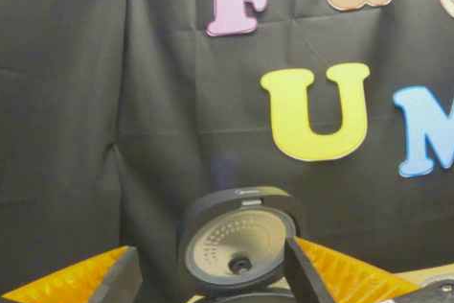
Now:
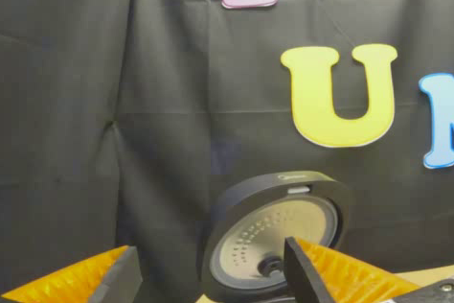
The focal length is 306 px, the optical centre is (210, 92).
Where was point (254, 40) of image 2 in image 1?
[236, 65]
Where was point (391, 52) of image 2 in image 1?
[363, 70]
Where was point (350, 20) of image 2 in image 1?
[325, 41]
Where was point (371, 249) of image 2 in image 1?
[359, 252]
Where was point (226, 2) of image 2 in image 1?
[210, 30]
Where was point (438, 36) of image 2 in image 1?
[412, 50]
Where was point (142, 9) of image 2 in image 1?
[135, 38]
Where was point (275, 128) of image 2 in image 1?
[258, 144]
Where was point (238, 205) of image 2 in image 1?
[201, 214]
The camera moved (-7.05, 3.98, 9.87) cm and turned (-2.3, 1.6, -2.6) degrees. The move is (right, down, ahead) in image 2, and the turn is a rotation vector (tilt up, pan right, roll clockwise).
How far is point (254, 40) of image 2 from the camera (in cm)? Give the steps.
In image 1: (236, 65)
Lens distortion: too large to triangulate
Depth: about 92.7 cm
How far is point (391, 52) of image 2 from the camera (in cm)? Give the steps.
In image 1: (363, 70)
Lens distortion: too large to triangulate
Depth: about 77.7 cm
